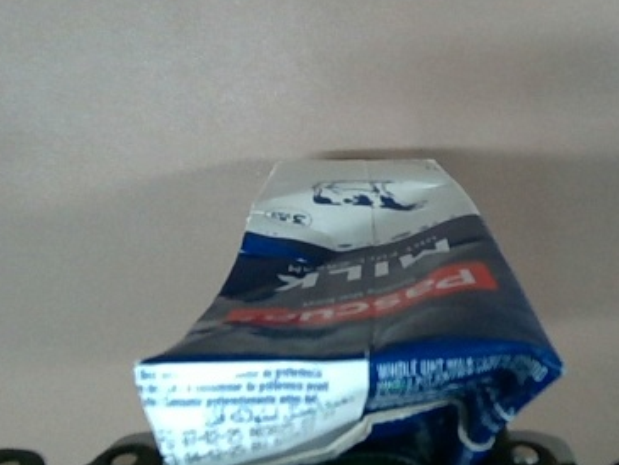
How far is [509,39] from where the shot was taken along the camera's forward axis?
0.304 meters

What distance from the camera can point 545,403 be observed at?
34.5cm

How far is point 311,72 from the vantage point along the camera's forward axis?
0.319m

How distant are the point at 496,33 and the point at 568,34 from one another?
0.118ft

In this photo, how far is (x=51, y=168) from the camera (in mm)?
344

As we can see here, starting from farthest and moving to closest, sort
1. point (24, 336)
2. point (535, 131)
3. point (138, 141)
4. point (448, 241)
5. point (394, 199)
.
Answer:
point (24, 336), point (138, 141), point (535, 131), point (394, 199), point (448, 241)

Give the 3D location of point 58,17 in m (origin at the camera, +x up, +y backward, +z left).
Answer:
(0.104, -0.326, 0.119)

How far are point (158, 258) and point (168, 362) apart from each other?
25.1 cm

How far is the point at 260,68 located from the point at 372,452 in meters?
0.239

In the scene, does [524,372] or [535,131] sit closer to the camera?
[524,372]

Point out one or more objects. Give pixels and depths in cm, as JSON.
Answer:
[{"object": "carton", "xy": [343, 308], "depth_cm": 12.6}]

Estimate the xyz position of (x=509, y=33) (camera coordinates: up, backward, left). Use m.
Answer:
(0.097, -0.304, -0.097)

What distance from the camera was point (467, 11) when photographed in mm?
303

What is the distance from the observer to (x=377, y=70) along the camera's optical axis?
31.5 cm

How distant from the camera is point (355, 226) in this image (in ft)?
0.569

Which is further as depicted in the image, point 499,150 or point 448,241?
point 499,150

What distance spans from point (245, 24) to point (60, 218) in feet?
0.442

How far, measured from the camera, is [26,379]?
14.66 inches
